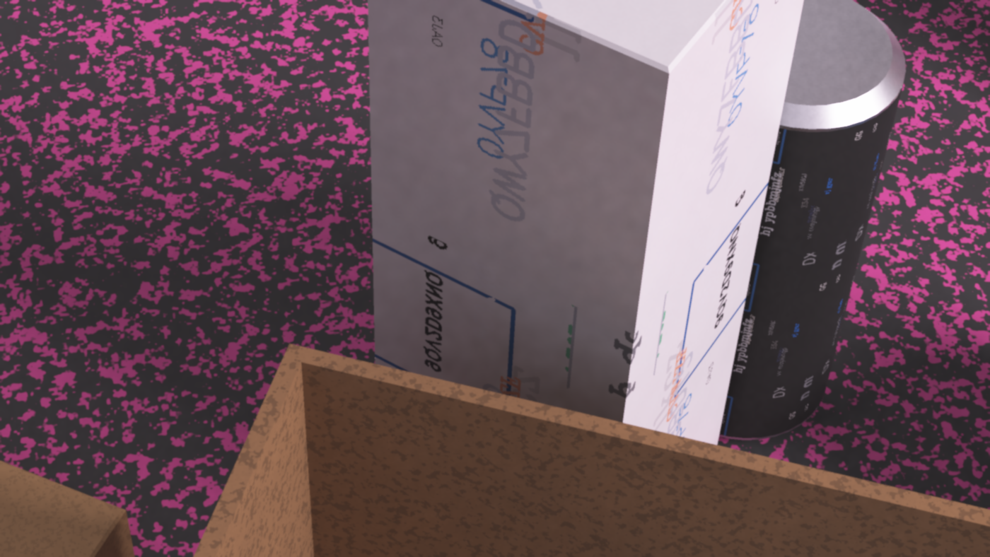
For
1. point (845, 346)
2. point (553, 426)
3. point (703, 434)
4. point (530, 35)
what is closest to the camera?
point (530, 35)

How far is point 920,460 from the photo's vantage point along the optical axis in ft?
1.899

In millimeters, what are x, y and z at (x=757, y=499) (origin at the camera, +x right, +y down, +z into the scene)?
(57, 48, 433)

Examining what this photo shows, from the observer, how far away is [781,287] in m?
0.526

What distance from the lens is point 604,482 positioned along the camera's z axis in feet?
1.457

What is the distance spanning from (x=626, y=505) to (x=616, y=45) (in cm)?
11.5

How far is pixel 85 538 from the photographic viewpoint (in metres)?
0.515

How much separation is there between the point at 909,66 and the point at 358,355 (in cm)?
23.0

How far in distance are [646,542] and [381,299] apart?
9.0 cm

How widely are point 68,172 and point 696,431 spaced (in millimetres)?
233

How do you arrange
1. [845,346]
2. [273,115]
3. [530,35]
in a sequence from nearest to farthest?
1. [530,35]
2. [845,346]
3. [273,115]

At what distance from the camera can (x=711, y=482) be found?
1.422 ft

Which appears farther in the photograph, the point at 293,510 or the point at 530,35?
the point at 293,510

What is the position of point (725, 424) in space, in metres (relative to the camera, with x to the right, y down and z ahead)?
(0.066, 0.042, 0.572)

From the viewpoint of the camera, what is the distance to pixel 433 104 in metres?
0.429

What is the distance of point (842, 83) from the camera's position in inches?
19.19

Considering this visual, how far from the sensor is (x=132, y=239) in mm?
626

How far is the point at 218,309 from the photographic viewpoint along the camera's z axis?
608 millimetres

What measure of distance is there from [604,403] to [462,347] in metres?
0.040

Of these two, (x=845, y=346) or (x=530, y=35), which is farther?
(x=845, y=346)

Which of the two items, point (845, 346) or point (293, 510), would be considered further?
point (845, 346)

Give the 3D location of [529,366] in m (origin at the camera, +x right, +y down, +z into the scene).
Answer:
(0.008, 0.021, 0.473)

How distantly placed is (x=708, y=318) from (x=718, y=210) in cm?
4.5
